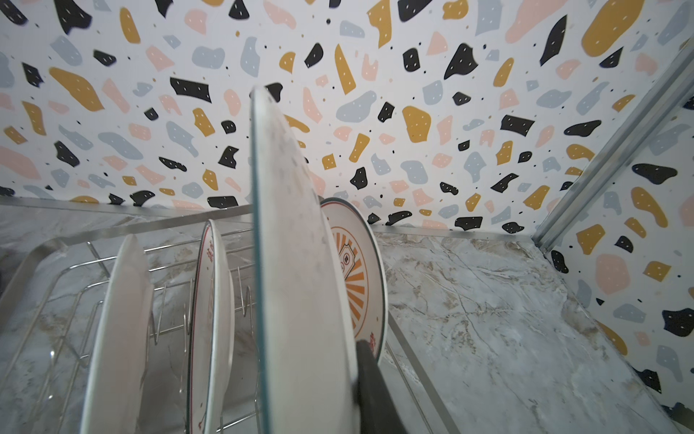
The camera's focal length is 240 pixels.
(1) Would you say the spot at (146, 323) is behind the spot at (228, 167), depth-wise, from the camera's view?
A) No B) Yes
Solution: A
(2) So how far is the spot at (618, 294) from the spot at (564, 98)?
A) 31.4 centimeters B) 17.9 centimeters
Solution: A
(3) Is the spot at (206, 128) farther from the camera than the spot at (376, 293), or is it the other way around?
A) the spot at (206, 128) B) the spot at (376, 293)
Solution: A
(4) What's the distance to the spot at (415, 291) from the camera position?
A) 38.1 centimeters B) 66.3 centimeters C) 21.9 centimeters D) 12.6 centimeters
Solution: A
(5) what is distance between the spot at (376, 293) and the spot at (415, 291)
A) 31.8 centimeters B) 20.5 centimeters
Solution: B
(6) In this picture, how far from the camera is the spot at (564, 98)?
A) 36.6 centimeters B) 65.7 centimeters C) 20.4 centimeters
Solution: A
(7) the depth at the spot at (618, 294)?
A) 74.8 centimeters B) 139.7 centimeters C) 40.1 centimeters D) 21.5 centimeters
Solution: C
